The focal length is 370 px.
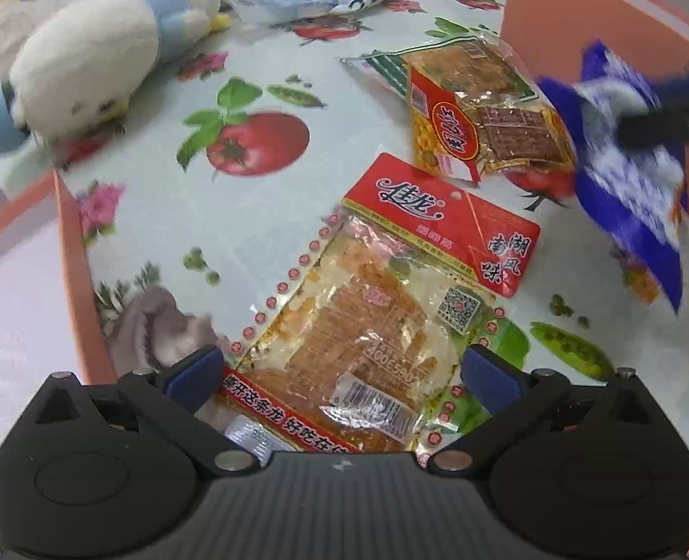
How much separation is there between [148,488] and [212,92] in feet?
0.958

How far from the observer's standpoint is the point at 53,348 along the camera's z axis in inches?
5.98

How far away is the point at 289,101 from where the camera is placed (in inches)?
9.86

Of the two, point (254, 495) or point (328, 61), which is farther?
point (328, 61)

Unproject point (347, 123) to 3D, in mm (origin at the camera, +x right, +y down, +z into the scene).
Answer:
(2, -105, 236)

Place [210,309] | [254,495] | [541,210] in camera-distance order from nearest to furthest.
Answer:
[254,495] < [210,309] < [541,210]

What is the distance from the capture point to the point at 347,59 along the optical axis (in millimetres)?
281

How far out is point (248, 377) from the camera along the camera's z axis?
0.153m

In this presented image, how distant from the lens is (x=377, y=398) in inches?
5.82

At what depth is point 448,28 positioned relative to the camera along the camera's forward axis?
0.334 m

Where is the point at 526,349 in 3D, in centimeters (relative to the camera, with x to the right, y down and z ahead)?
(8.4, 3.3, 15.6)

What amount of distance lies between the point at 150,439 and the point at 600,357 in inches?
7.39

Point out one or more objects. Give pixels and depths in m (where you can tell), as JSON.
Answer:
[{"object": "glossy clear-plastic snack packet", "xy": [385, 309]}, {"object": "smooth cloth", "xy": [265, 229], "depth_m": 0.191}]

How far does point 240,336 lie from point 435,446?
0.096 meters

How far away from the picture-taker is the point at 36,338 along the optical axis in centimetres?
15.3

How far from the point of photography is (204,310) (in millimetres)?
168

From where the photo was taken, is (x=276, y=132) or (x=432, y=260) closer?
(x=432, y=260)

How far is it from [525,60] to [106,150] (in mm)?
373
